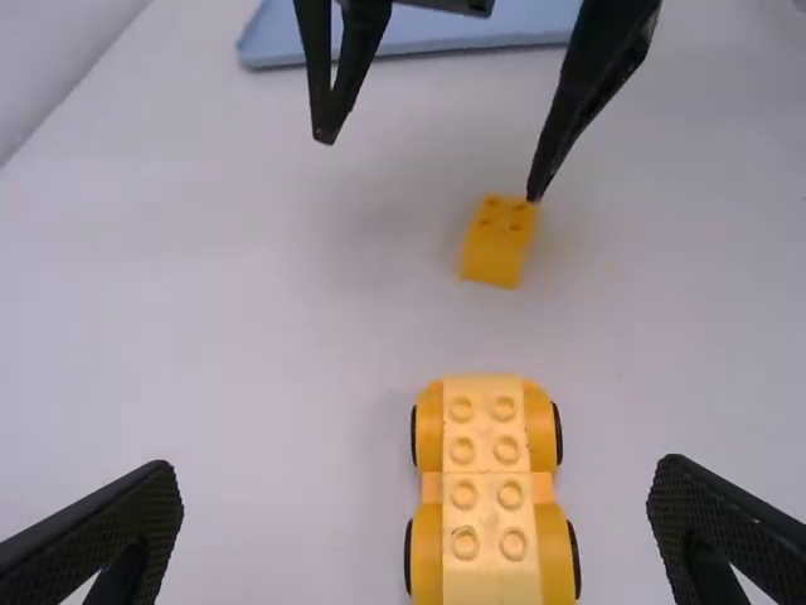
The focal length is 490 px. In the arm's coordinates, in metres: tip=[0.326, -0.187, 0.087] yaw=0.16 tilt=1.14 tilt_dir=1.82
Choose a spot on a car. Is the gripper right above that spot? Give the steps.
Car: at (493, 499)
Going straight down, the gripper lands at: (463, 571)
Offset right in the picture: about 0.012 m
Offset up in the picture: about 0.022 m
Picture right, in the arm's axes = (cos(yaw), sin(yaw)) = (cos(0.16), sin(0.16)) = (0.987, 0.159)
Picture up, in the arm's axes = (-sin(yaw), cos(yaw)) = (-0.159, 0.987)
Move = offset right * picture right + offset up * picture up = 0.012 * (0.987, 0.159) + 0.022 * (-0.159, 0.987) = (0.008, 0.024) m
Target = tip + move = (0.326, -0.187) + (0.008, 0.024) = (0.334, -0.163) m
Distance to move = sqrt(0.008^2 + 0.024^2) = 0.025 m
Lined up (within 0.02 m)? 0.025 >= 0.02, so no
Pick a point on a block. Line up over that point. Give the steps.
Block: at (500, 242)
Going straight down, the gripper lands at: (463, 571)
Offset right in the picture: about 0.028 m
Offset up in the picture: about 0.157 m
Picture right, in the arm's axes = (cos(yaw), sin(yaw)) = (cos(0.16), sin(0.16)) = (0.987, 0.159)
Picture up, in the arm's axes = (-sin(yaw), cos(yaw)) = (-0.159, 0.987)
Move = offset right * picture right + offset up * picture up = 0.028 * (0.987, 0.159) + 0.157 * (-0.159, 0.987) = (0.003, 0.159) m
Target = tip + move = (0.326, -0.187) + (0.003, 0.159) = (0.329, -0.028) m
Distance to move = sqrt(0.003^2 + 0.159^2) = 0.159 m
Lined up already (within 0.02 m)? 0.159 >= 0.02, so no
